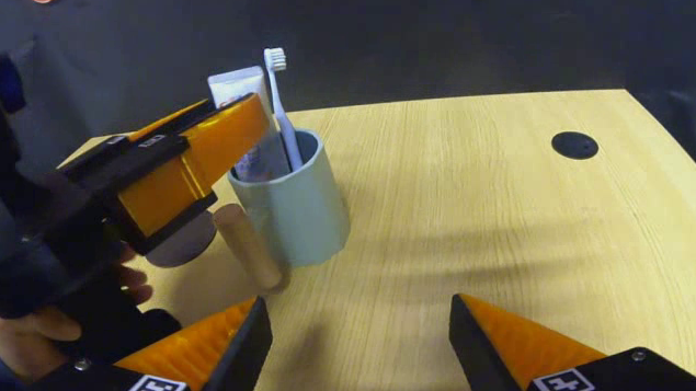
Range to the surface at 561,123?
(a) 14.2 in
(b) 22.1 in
a
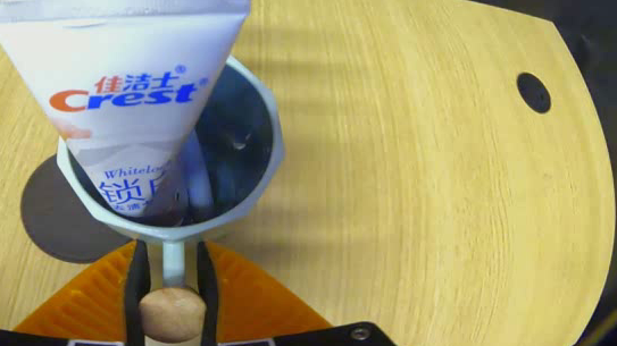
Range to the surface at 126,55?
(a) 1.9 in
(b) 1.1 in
a
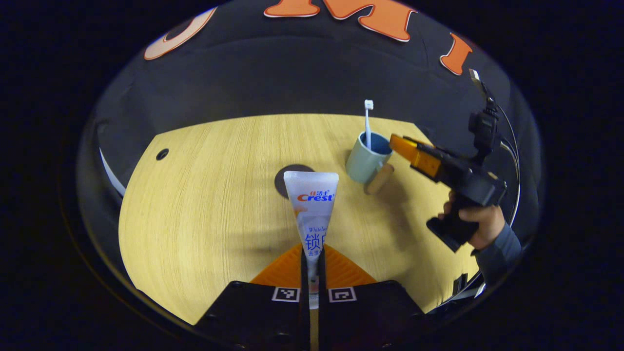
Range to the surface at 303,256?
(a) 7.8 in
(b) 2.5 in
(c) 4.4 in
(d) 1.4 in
c
